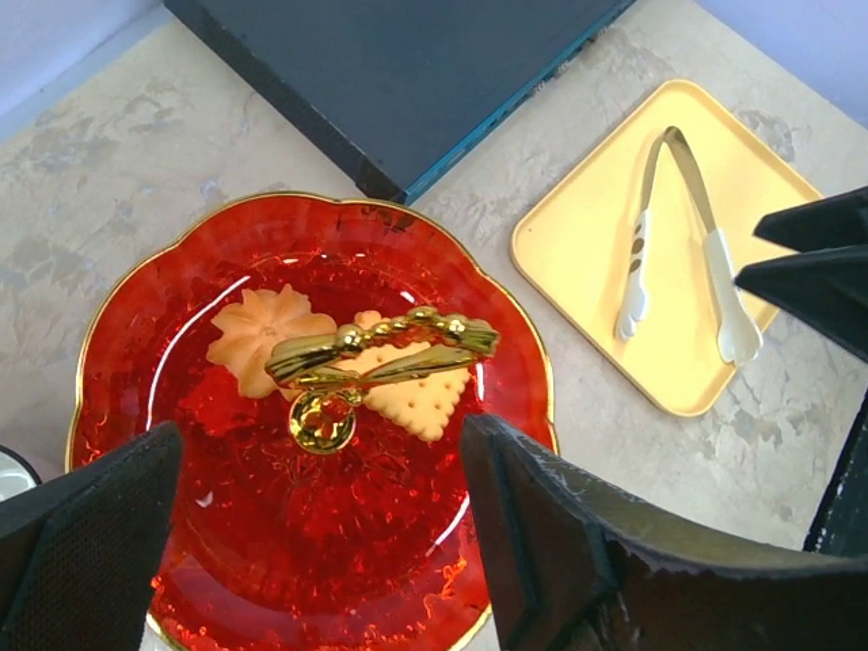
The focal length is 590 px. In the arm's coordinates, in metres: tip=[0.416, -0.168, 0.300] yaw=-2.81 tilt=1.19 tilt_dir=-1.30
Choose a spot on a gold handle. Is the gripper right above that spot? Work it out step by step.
Gold handle: pixel (330, 403)
Spot straight below the gripper: (313, 459)
Offset right in the image ≈ 0.004 m
Offset up in the image ≈ 0.018 m
Image right, in the arm's axes = (cos(yaw), sin(yaw)) = (cos(-2.81), sin(-2.81)) = (-0.946, -0.326)
Image up, in the arm's axes = (-sin(yaw), cos(yaw)) = (0.326, -0.946)
Move = offset right × image right + offset up × image up = 0.004 × (-0.946, -0.326) + 0.018 × (0.326, -0.946) = (0.002, -0.018) m
Goal = tip + move = (0.416, -0.168) + (0.002, -0.018) = (0.418, -0.186) m
Length of the move = √(0.002² + (-0.018)²) = 0.018 m
Lined up (within 0.02 m)? 0.018 < 0.02, so yes
